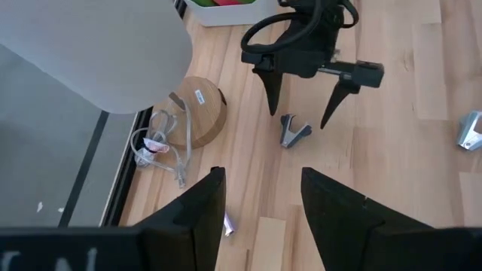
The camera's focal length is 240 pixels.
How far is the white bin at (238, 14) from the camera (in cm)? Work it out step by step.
True size ~ 17.9 cm
Edge pixels: (193, 13), (276, 13)
Apparent size = 276 - 193 = 83 px
Distance from the camera = focal length * true size / apparent size = 240 * 17.9 / 83 = 51.8 cm
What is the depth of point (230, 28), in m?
0.541
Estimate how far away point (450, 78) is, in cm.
39.1
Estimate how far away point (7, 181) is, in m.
1.729
